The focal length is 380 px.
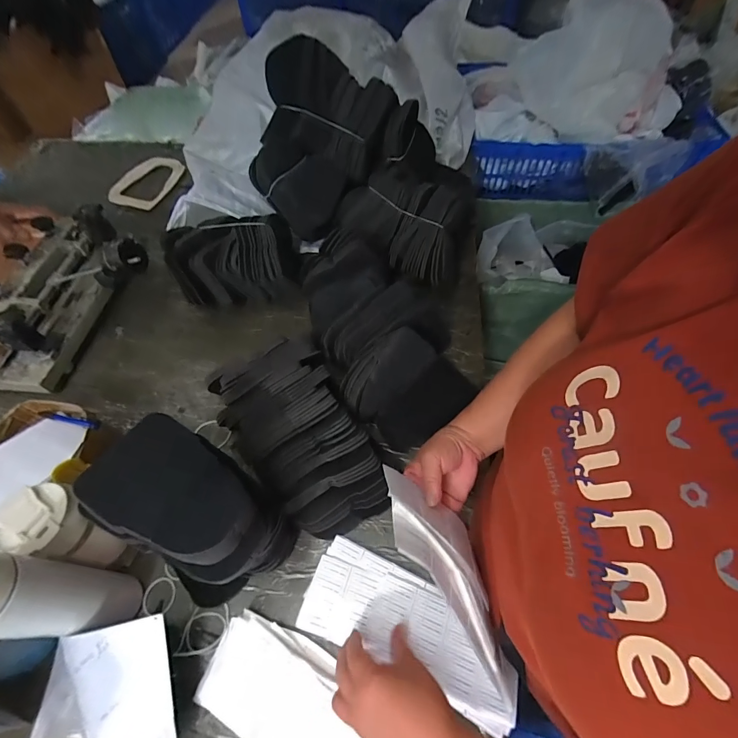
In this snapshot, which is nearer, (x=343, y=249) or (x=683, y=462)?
(x=683, y=462)

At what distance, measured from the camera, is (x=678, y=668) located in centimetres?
16.8

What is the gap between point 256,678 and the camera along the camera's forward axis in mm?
415

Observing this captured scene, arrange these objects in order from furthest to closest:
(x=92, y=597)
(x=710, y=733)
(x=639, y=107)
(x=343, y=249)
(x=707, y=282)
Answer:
(x=639, y=107), (x=343, y=249), (x=92, y=597), (x=707, y=282), (x=710, y=733)

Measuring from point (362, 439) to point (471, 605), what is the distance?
22.0cm

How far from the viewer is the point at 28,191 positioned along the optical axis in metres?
0.866

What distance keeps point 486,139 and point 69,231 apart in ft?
3.119

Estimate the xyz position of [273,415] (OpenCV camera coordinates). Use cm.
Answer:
(-13.0, 6.3, 51.3)

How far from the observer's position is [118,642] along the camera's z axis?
1.264 ft

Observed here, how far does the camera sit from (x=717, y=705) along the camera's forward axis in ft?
0.510

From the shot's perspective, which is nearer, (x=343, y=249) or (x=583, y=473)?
(x=583, y=473)

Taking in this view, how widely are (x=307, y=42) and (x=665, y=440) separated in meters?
0.708

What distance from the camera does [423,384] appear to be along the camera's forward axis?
1.847 ft

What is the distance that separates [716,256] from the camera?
202 mm

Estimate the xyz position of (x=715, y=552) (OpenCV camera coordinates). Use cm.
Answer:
(15.6, 8.3, 17.0)

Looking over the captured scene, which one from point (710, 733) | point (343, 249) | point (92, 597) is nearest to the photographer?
point (710, 733)

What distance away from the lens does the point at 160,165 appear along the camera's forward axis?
937 mm

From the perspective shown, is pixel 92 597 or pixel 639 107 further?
pixel 639 107

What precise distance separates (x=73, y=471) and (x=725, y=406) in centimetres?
61.0

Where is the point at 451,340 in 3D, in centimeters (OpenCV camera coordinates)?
(14.6, -5.1, 66.7)

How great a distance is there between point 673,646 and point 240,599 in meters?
0.458

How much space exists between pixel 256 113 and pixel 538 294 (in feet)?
2.385

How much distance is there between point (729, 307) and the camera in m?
0.185
